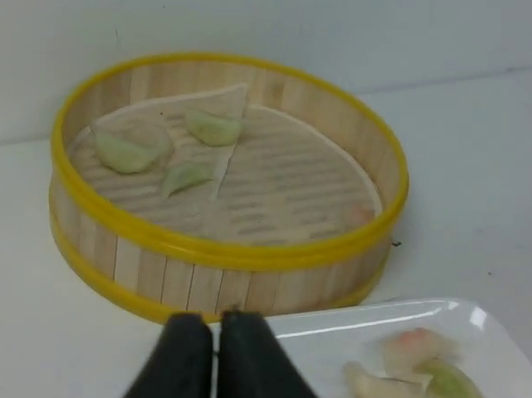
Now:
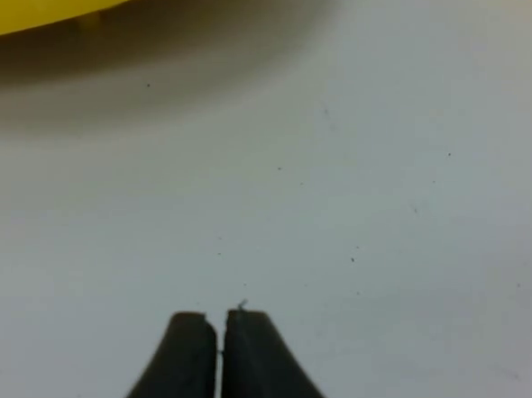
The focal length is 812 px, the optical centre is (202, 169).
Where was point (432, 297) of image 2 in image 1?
out of view
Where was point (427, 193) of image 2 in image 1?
out of view
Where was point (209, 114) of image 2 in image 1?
out of view
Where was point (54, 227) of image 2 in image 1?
out of view
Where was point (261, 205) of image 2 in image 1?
out of view
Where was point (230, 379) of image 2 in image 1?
on the gripper
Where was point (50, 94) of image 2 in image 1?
out of view
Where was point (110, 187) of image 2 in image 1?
out of view
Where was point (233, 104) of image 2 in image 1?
out of view
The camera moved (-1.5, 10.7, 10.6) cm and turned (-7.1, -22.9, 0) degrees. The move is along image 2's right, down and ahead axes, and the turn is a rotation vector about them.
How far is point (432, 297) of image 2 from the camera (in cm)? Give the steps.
In image 1: out of view, so can't triangulate
Estimated depth ~ 28.3 cm
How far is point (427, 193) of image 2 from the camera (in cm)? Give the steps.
In image 1: out of view, so can't triangulate
Estimated depth ~ 32.2 cm
